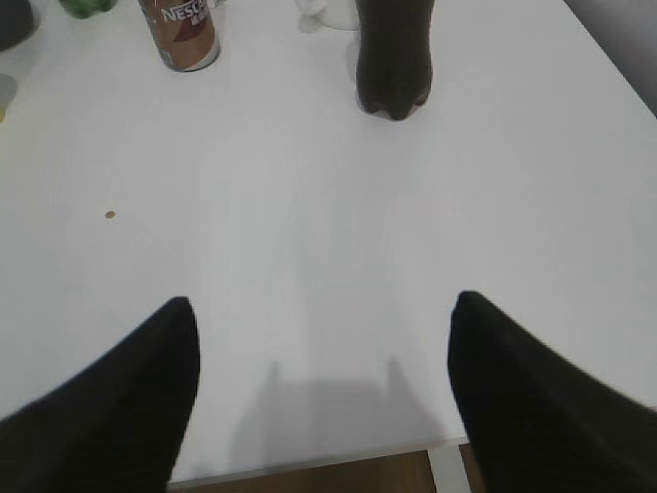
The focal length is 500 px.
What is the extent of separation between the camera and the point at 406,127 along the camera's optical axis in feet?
1.233

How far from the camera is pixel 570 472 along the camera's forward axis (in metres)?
0.066

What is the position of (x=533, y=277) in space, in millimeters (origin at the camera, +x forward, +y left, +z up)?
(291, -116, -29)

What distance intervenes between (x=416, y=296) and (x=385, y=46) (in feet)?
0.540

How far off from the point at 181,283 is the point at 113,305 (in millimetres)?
39

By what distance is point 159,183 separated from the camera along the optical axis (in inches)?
14.07

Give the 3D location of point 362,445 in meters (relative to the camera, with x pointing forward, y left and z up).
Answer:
(0.242, -0.015, -0.104)

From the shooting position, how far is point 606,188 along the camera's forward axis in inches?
12.88

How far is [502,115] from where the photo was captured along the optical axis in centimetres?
37.6

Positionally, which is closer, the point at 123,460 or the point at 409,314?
the point at 123,460

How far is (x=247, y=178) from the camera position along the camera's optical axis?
0.355 metres

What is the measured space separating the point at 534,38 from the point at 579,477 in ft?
1.438

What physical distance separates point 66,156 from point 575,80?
0.394 meters

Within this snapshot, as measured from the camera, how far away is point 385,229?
31.8 cm

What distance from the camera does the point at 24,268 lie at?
0.317 meters

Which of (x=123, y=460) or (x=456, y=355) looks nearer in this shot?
(x=123, y=460)
